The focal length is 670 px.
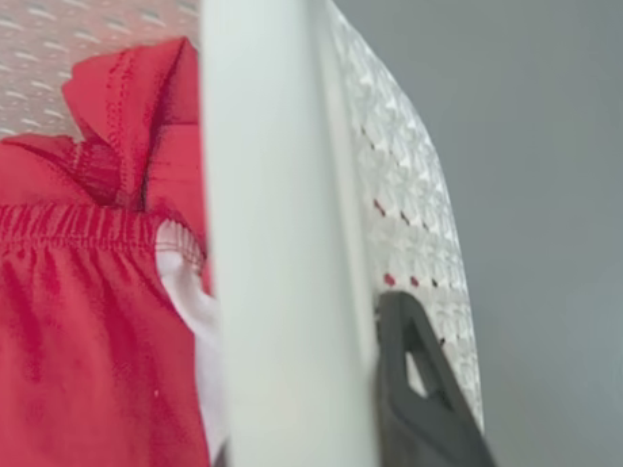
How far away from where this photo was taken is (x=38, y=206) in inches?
7.46

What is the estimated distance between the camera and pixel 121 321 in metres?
0.183

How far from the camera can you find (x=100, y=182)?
0.194m

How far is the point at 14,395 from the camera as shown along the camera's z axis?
0.569ft

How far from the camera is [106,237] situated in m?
0.186

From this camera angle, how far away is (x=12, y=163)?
0.195 m

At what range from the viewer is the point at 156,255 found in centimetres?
18.5
